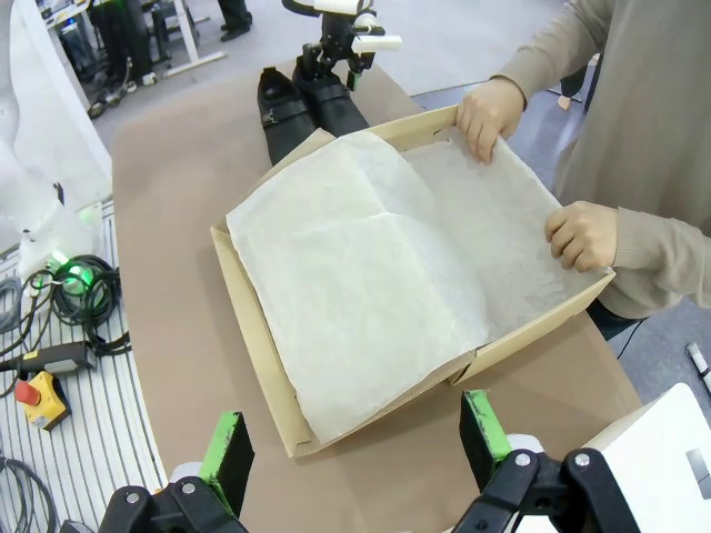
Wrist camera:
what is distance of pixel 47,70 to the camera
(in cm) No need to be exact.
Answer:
99 cm.
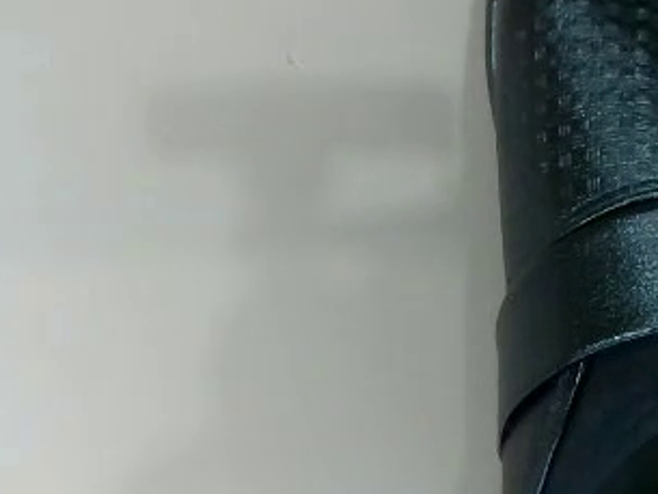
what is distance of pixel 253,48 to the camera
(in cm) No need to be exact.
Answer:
20 cm.
